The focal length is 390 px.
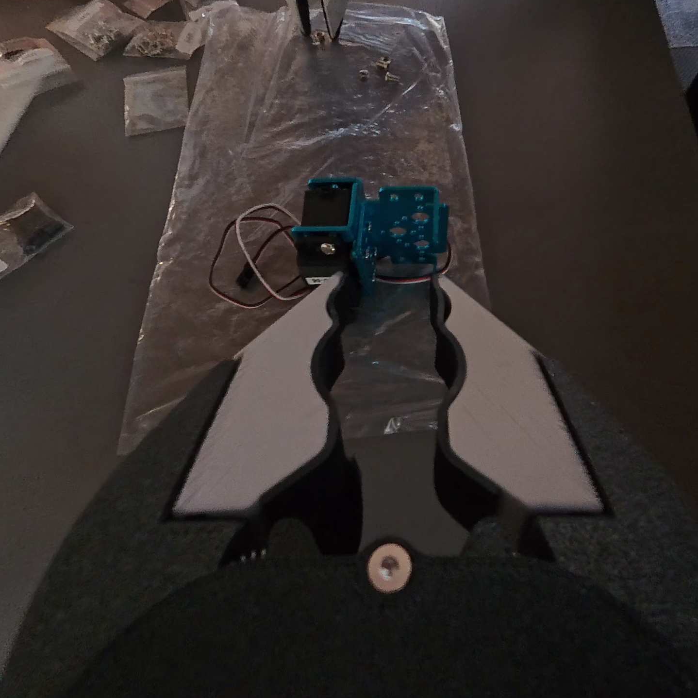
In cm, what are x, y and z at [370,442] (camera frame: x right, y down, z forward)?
(1.1, 4.1, 18.0)

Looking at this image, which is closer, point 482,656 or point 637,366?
point 482,656

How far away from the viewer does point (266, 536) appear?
0.234 feet

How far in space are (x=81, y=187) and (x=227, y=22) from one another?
163 mm

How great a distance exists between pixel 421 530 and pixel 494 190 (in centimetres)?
18.3

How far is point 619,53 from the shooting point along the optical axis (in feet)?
0.778

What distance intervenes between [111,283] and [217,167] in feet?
0.294

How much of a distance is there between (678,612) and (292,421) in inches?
2.57

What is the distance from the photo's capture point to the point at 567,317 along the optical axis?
186mm

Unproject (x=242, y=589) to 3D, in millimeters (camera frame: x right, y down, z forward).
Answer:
(-13, 30, 54)

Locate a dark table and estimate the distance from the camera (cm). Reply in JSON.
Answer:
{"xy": [560, 101], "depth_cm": 22.9}

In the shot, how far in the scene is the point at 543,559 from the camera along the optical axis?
6.1 cm

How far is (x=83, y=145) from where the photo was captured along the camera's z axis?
0.256 metres

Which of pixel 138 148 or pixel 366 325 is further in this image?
pixel 138 148

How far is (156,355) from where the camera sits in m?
0.206

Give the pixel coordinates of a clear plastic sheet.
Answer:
[282,131]

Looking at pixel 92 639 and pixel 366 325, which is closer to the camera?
pixel 92 639

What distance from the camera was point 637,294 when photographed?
0.606 ft

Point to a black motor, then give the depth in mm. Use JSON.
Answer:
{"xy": [325, 211], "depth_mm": 157}

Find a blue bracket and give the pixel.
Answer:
[398, 232]

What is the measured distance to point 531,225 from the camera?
0.669ft
